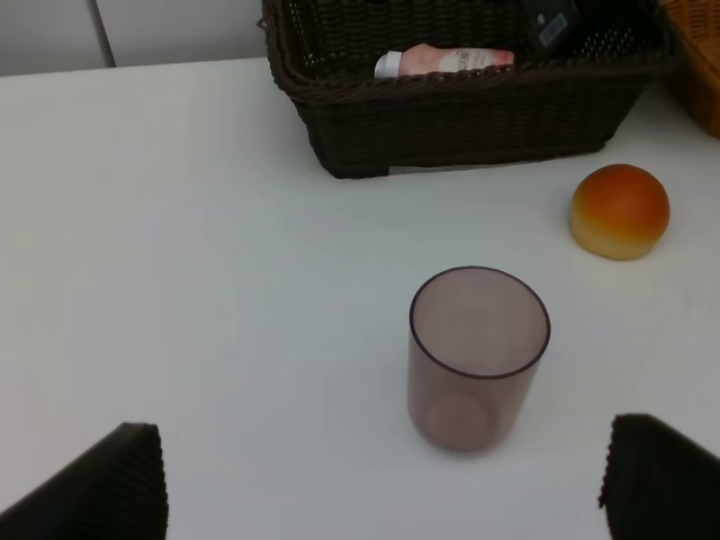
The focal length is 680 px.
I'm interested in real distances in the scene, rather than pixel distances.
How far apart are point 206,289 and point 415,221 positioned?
0.16 m

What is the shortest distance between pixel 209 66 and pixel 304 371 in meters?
0.34

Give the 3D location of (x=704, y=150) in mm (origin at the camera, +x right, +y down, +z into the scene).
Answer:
(280, -95, 559)

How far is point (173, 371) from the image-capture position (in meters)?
0.43

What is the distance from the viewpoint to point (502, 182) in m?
0.54

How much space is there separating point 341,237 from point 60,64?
35.9 centimetres

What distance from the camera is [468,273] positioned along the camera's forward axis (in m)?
0.36

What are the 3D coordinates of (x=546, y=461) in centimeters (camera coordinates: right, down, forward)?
(10.5, 11.0, 38.8)

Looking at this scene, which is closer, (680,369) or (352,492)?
(352,492)

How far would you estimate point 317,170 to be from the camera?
54.5cm

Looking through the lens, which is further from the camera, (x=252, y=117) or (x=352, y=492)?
(x=252, y=117)

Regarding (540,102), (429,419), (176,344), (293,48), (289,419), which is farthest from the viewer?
(293,48)

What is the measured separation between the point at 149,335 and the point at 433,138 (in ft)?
0.80

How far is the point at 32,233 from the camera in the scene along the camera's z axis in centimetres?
50.1

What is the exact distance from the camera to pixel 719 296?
0.46 meters

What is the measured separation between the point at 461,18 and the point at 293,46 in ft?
0.56

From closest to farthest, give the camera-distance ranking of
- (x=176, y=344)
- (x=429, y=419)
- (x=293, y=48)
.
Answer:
(x=429, y=419), (x=176, y=344), (x=293, y=48)

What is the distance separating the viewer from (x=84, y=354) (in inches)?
17.07

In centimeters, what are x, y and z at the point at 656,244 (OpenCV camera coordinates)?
(21.3, -1.6, 49.3)

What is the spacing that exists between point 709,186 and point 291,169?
1.061 feet

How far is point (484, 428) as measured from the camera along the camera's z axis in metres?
0.36

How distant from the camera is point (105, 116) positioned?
0.59 metres
